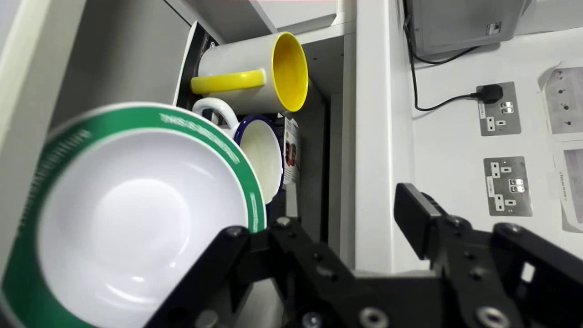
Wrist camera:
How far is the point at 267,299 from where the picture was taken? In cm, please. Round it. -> 43 centimeters or so.
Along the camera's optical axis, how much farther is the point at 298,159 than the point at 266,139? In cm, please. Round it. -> 19 centimeters.
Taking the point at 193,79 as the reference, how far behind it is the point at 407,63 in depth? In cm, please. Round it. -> That's about 39 centimeters.
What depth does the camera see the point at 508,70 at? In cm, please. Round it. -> It's about 82 centimeters away.
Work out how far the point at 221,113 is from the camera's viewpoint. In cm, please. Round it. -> About 28 centimeters.
